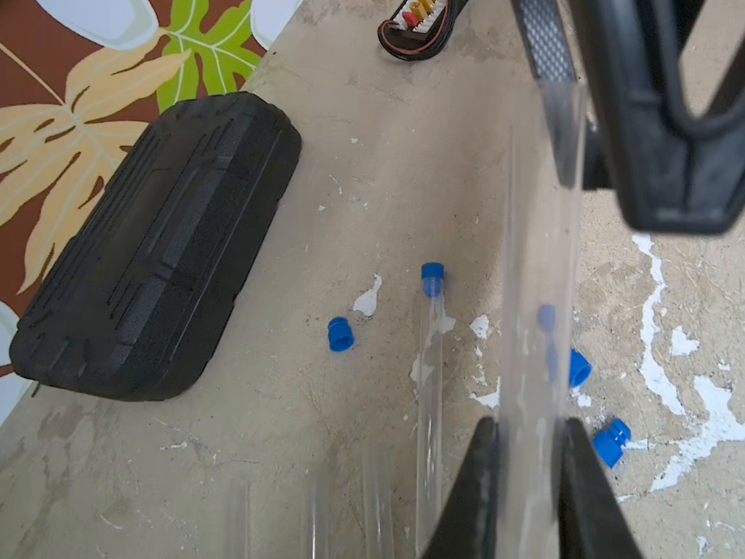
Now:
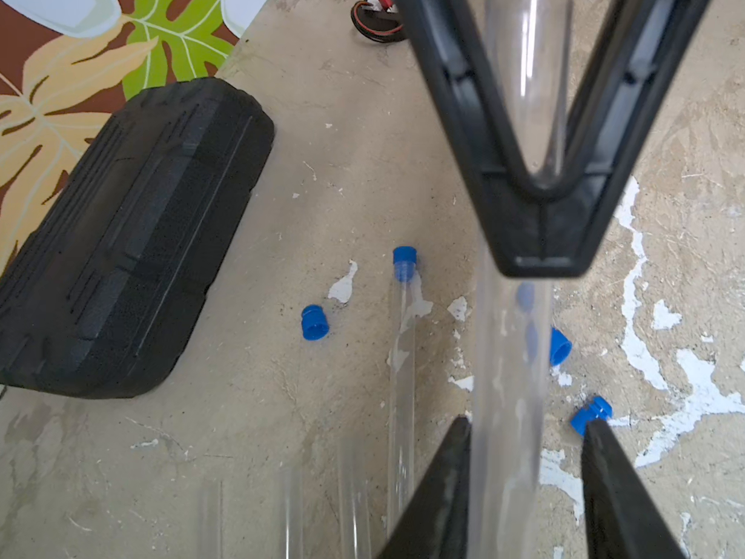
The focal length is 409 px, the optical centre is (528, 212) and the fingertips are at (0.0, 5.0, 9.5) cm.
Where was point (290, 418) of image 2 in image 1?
[315, 427]
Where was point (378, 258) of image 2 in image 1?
[401, 273]
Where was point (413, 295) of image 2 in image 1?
[438, 311]
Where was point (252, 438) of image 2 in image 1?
[278, 445]
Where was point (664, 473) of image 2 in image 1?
[681, 497]
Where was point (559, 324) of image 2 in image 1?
[579, 346]
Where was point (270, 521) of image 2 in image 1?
[296, 527]
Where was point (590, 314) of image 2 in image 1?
[610, 337]
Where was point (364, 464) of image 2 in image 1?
[388, 475]
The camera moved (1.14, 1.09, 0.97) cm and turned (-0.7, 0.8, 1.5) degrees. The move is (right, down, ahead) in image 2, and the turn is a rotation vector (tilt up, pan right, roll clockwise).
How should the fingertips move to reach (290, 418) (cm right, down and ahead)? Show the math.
Match in image 1: (315, 427)
Lens distortion: small
Without the rotation = (315, 427) rotated by (0.7, -0.8, -1.5) degrees = (315, 428)
Disparity in x = 315 - 290 = 25 px
Pixels from centre = 315 - 528 = -213 px
Depth = (focal length · move right - pixels from centre · move ahead) / disparity = (409 · 1.14 - (-213) · 0.97) / 25 = (466.26 - (-206.61)) / 25 = 672.87 / 25 = 26.9 cm
Right of the camera ≈ -15.7 cm
Down from the camera ≈ 12.7 cm
From the fingertips = (right, down, depth) - fingertips = (-15.7, 12.7, 26.9) - (0.0, 5.0, 9.5) = (-15.7, 7.7, 17.4) cm
If I closed now, would that point be between the fingertips? no
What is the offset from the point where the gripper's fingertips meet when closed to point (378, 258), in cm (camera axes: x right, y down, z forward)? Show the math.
Match in image 1: (401, 273)
Lens distortion: small
Without the rotation = (401, 273) rotated by (0.7, -0.8, -1.5) degrees = (397, 272)
Disparity in x = 397 - 378 = 19 px
Pixels from centre = 397 - 528 = -131 px
Depth = (focal length · move right - pixels from centre · move ahead) / disparity = (409 · 1.14 - (-131) · 0.97) / 19 = (466.26 - (-127.07)) / 19 = 593.33 / 19 = 31.2 cm
Right of the camera ≈ -11.5 cm
Down from the camera ≈ 3.3 cm
From the fingertips = (right, down, depth) - fingertips = (-11.5, 3.3, 31.2) - (0.0, 5.0, 9.5) = (-11.5, -1.7, 21.7) cm
If I closed now, would that point be between the fingertips? no
